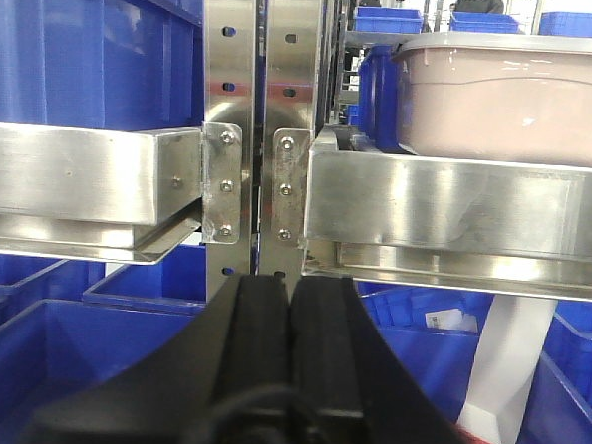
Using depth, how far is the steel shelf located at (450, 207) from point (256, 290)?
The Euclidean distance from the steel shelf located at (450, 207) to point (256, 290) measures 27.7 cm.
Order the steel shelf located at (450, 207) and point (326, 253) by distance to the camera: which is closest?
Between point (326, 253) and the steel shelf located at (450, 207), the nearer to the camera turns out to be the steel shelf located at (450, 207).
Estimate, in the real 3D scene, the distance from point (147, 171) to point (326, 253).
The vector from point (147, 171) to point (326, 253) has a length of 19.9 cm.
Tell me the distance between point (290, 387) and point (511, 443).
The real-world distance between point (290, 387) and point (511, 443) is approximately 99.5 cm.
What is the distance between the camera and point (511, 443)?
In this image, the depth of point (511, 443) is roughly 91.4 cm.
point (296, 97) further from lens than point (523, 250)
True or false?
true
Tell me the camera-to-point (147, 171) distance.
Seen from the camera, point (147, 171) lies at a depth of 34.8 cm.
